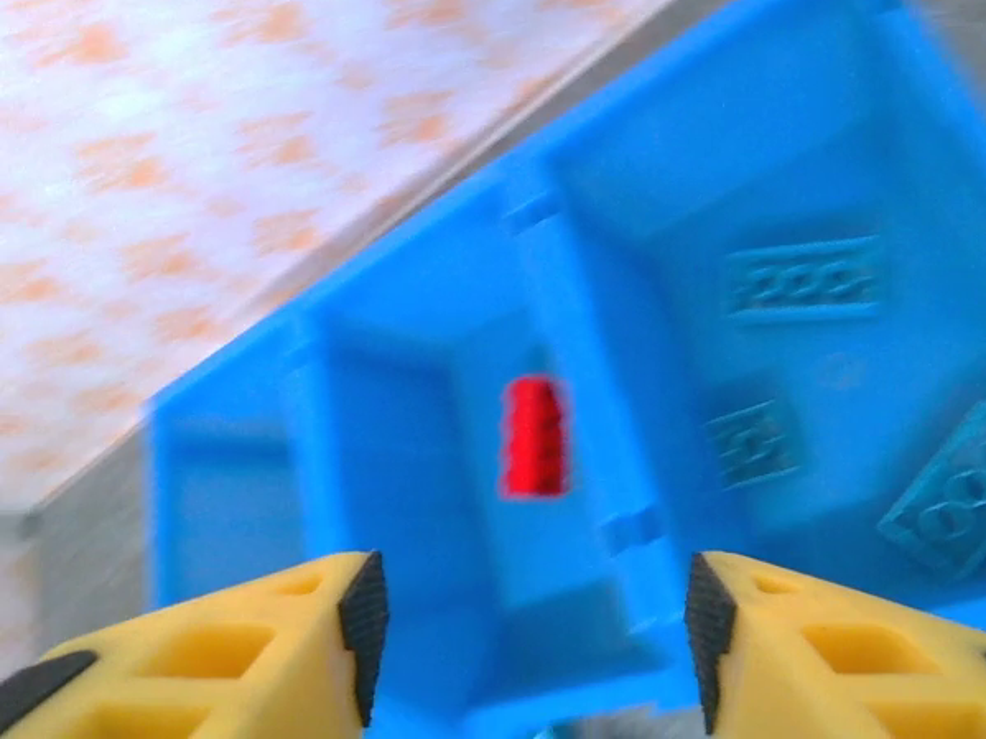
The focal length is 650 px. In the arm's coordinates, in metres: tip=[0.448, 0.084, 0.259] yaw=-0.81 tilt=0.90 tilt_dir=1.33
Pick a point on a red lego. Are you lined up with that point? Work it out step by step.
Red lego: at (532, 435)
Going straight down, the gripper lands at: (836, 533)
Error right in the image ≈ -0.138 m
Error up in the image ≈ 0.049 m
Image right, in the arm's axes = (cos(yaw), sin(yaw)) = (cos(-0.81), sin(-0.81)) = (0.689, -0.724)
Image up, in the arm's axes = (-sin(yaw), cos(yaw)) = (0.724, 0.689)
Move = error right × image right + error up × image up = -0.138 × (0.689, -0.724) + 0.049 × (0.724, 0.689) = (-0.060, 0.134) m
New position = tip + move = (0.448, 0.084) + (-0.060, 0.134) = (0.388, 0.218) m
Distance to move = √((-0.060)² + 0.134²) = 0.147 m
Lined up (within 0.02 m)? 0.147 ≥ 0.02, so no
